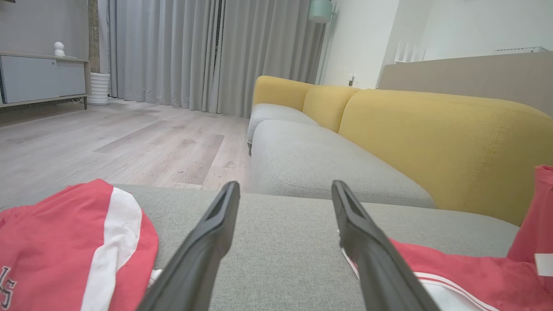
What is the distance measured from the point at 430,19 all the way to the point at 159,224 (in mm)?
2259

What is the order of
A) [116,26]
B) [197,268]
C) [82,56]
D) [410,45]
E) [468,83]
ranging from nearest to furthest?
[197,268]
[468,83]
[410,45]
[82,56]
[116,26]

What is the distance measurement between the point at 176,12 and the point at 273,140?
3.17 m

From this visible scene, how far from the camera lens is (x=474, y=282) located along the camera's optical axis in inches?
9.83

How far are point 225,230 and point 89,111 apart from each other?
3057mm

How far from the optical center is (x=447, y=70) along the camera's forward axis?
1.20 m

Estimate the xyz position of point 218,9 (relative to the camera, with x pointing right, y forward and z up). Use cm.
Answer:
(-80.1, 328.4, 201.0)

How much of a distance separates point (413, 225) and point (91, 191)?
50.6 centimetres

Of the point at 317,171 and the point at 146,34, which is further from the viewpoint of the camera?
the point at 146,34

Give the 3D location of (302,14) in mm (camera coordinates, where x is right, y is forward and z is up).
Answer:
(385, 3424, 2037)

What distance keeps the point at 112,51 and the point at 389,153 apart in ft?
12.40

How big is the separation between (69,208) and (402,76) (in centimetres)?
183.4

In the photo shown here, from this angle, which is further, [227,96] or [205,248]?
[227,96]

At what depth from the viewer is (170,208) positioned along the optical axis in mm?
349

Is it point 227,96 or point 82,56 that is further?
point 227,96

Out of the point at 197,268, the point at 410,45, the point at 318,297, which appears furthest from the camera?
the point at 410,45

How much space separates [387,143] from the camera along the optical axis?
110.2 cm

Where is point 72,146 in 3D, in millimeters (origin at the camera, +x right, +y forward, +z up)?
(-1296, 1462, 55)

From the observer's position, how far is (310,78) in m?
3.69

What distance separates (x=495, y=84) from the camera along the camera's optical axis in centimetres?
93.1

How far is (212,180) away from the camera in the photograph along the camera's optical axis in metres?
1.34

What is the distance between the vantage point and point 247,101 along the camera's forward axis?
12.056 feet

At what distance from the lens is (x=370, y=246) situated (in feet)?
0.23
